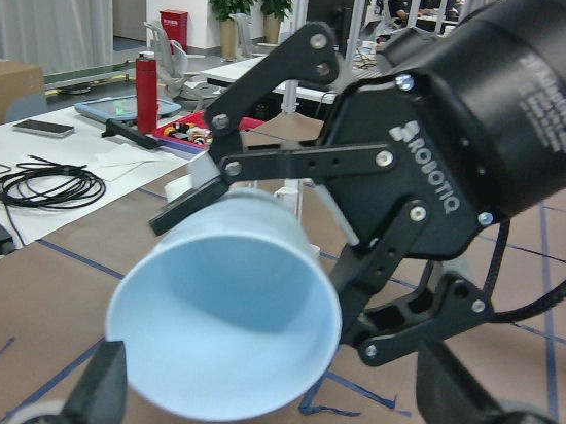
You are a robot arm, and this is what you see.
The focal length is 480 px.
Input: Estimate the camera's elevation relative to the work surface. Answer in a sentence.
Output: It's 0.42 meters up.
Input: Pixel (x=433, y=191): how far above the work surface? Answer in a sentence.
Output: Its height is 0.34 meters.
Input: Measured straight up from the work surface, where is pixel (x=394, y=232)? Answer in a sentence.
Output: It's 0.33 meters up.
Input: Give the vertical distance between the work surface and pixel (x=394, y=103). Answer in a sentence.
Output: Its height is 0.38 meters.
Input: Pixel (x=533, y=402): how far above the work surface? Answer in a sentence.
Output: Its height is 0.00 meters.
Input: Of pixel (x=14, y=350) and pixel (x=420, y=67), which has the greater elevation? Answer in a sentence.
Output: Pixel (x=420, y=67) is higher.
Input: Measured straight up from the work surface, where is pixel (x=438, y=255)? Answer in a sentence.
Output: Its height is 0.32 meters.
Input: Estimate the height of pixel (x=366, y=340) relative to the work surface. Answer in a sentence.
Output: Its height is 0.28 meters.
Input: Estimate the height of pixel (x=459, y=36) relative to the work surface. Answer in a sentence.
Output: Its height is 0.41 meters.
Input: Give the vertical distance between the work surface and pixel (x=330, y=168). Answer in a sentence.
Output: Its height is 0.35 meters.
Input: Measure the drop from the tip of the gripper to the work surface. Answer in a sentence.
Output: I'd estimate 0.31 meters.
